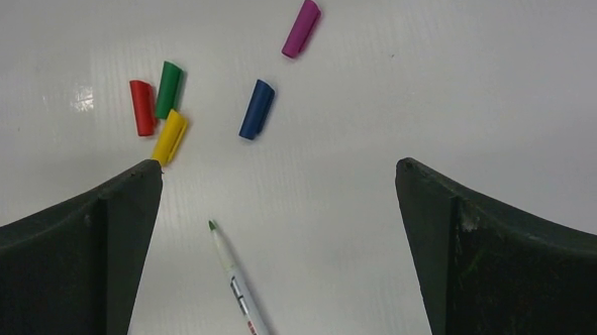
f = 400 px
> With y measured downward from the top of the image, whose center has the higher y number, the yellow cap seen at [176, 125] or the purple cap seen at [308, 16]?
the yellow cap
> Starting a slow upward pan at the bottom of the picture, which would a viewer see before the other: the pen seen at [259, 331] or the yellow cap seen at [176, 125]?
the pen
> Would moving the gripper left in the camera's view bring it closer to the yellow cap seen at [176, 125]?
yes
> If a printed copy of the photo were rotated by 180 degrees twice, where would the yellow cap seen at [176, 125] be, left or right?
left
